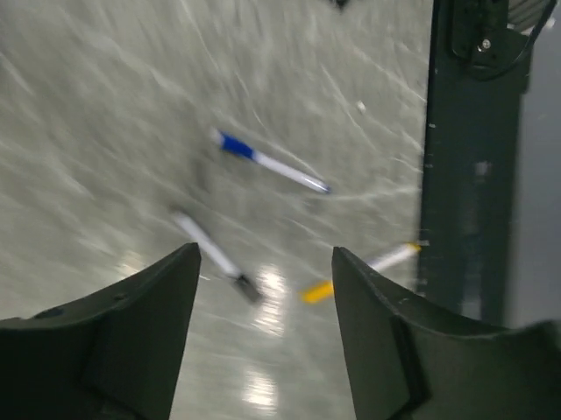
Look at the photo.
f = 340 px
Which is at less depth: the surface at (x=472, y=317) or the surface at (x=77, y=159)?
the surface at (x=77, y=159)

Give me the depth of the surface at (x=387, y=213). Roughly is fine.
34 cm

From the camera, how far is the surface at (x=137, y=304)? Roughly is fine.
9 cm

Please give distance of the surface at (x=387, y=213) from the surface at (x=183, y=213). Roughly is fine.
19 cm

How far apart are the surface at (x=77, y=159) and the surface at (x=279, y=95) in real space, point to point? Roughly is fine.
18 cm

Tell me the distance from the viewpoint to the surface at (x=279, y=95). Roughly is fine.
31 cm

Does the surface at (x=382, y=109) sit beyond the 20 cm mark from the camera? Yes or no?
yes

